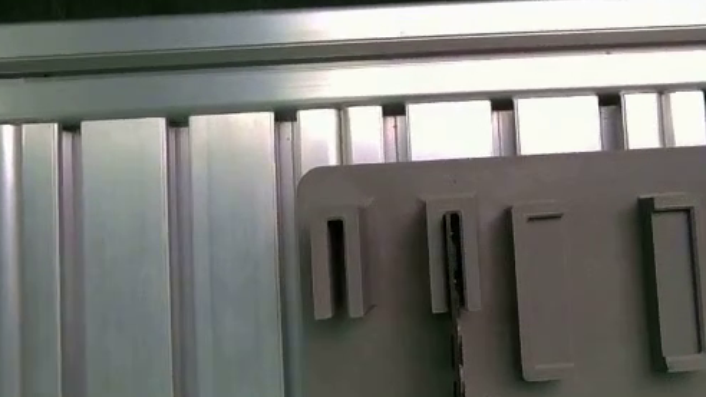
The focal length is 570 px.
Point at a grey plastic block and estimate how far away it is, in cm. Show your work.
Position in the image: (673, 218)
Endpoints: (672, 193), (685, 371)
Size in the image = sqrt((685 - 672)^2 + (371 - 193)^2) = 178 px
True size: about 5.9 cm
Depth = focal length * true size / size in the image = 570 * 5.9 / 178 = 18.9 cm
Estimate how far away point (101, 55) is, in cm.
20.5
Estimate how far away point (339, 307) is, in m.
0.18
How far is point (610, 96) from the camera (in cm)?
21.0
